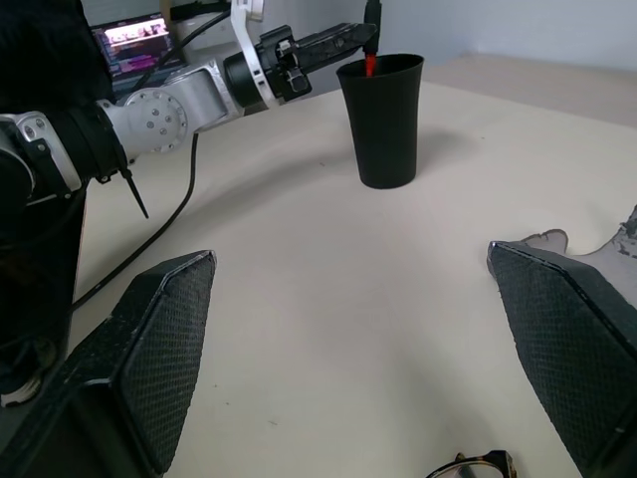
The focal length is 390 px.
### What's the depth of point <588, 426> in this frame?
6.5 cm

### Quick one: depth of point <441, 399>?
20.5 cm

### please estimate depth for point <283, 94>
35.6 cm

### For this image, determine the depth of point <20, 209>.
28.6 cm

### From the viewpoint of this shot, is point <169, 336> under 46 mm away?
no

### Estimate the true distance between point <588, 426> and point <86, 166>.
35.4 cm

